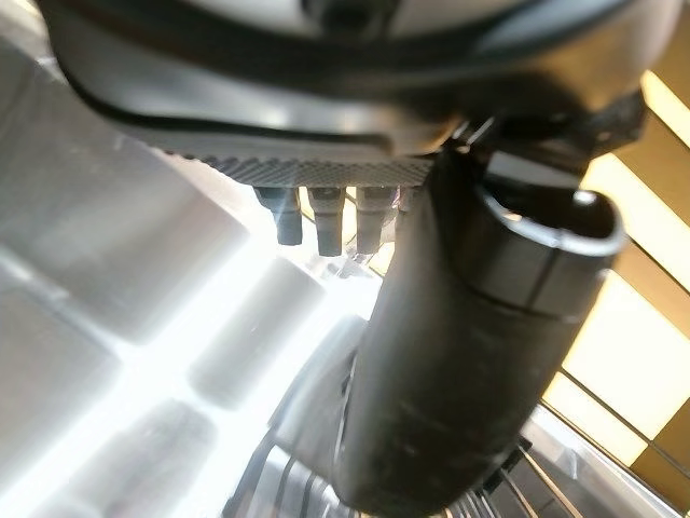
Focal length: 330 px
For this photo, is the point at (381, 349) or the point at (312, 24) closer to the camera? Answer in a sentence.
Out of the point at (381, 349) and the point at (312, 24), closest to the camera is the point at (312, 24).
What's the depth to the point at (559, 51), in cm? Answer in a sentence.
In this image, the depth of the point at (559, 51) is roughly 3.9 centimetres.
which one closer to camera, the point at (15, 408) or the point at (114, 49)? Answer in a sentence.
From the camera's viewpoint, the closer of the point at (15, 408) and the point at (114, 49) is the point at (114, 49).
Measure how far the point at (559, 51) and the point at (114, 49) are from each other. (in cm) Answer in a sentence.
In the real scene, the point at (559, 51) and the point at (114, 49) are separated by 5.6 centimetres, point to point.
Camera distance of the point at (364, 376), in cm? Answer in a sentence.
The estimated depth of the point at (364, 376) from the camera is 8.1 centimetres.
